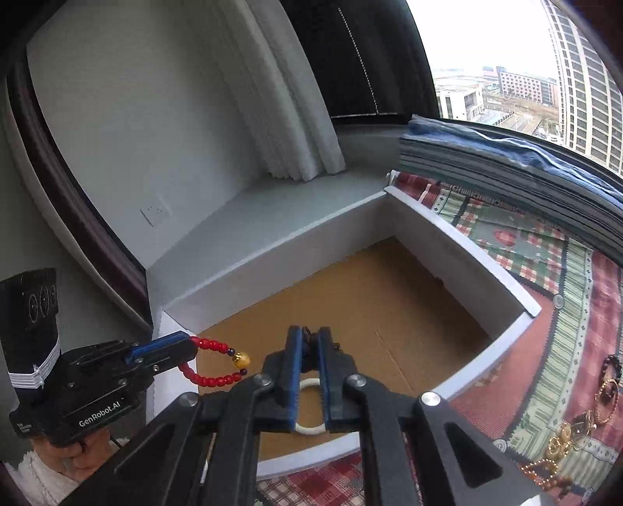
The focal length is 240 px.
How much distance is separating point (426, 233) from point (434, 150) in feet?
0.98

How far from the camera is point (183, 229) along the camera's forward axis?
0.85 m

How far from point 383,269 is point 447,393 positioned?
26.0 centimetres

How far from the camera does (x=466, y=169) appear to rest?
417 mm

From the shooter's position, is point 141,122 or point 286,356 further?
point 141,122

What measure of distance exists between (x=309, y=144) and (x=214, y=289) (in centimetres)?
54.7

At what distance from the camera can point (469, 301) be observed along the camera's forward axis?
0.27 metres

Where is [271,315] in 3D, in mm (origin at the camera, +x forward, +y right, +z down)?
(411, -63, 81)

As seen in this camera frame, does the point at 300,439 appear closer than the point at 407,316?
Yes

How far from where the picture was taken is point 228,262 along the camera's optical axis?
0.60m

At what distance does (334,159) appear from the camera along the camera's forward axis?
70.0 centimetres

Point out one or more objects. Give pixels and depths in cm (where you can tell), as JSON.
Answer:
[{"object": "white box", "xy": [467, 241], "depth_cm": 24.8}, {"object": "red bracelet", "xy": [212, 362]}, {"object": "patterned cloth", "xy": [545, 249]}]

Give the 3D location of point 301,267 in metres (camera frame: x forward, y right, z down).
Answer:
(0.426, -0.011, -0.002)

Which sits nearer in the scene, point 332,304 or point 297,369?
point 297,369

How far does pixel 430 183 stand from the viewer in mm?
476

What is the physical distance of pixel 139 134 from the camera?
59.2 centimetres

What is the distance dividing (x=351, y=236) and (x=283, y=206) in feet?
1.14

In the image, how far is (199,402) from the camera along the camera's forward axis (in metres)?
0.07
